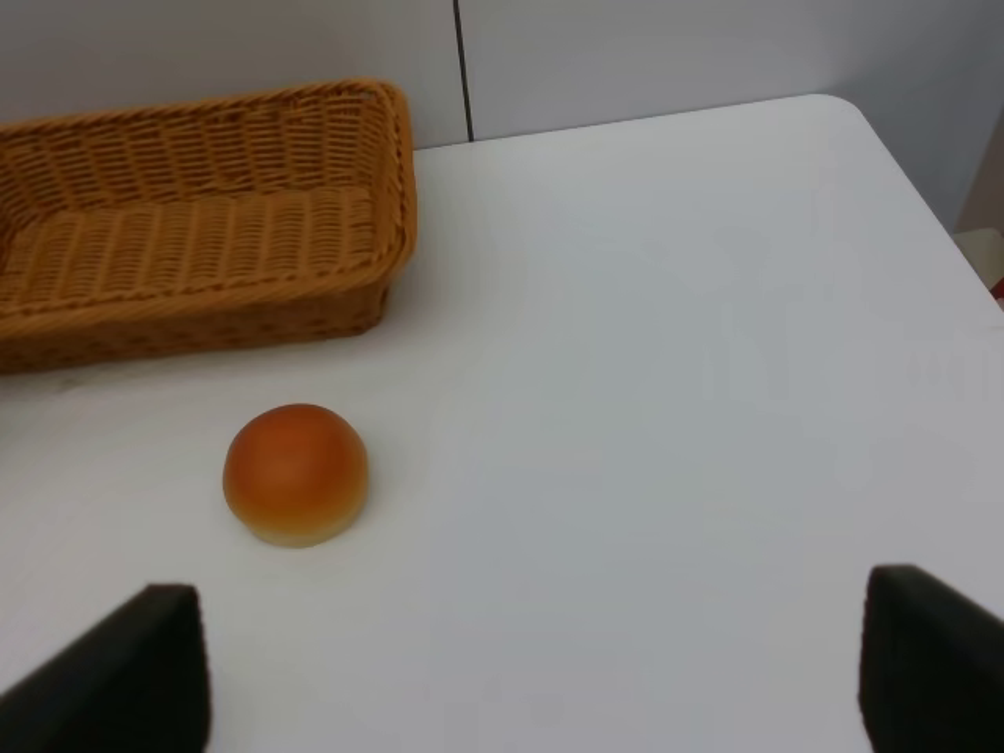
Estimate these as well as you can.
Operator: The peach-like fruit — how wide is it in reality? Give it in millimetres.
Robot: 66 millimeters.
Operator: Need depth of the peach-like fruit from the camera. Give it in millimetres.
Robot: 422 millimeters.
